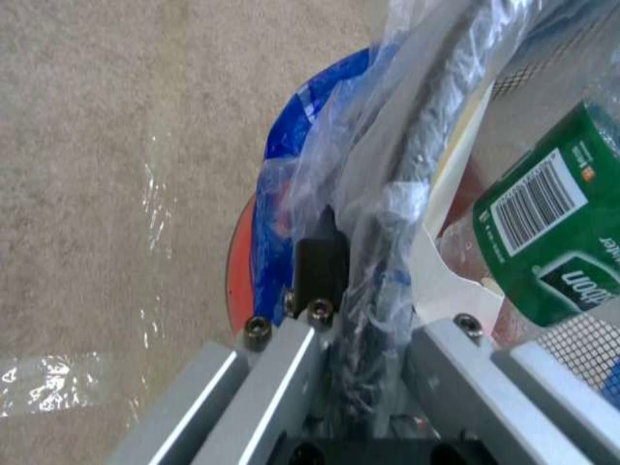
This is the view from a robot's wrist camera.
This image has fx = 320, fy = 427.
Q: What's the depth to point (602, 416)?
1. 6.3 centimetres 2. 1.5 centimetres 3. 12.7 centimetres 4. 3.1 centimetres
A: 1
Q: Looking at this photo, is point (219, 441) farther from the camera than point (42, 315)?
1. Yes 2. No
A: 2
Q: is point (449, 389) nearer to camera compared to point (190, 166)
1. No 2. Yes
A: 2
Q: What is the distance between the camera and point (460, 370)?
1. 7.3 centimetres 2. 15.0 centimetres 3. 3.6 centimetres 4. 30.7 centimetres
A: 1
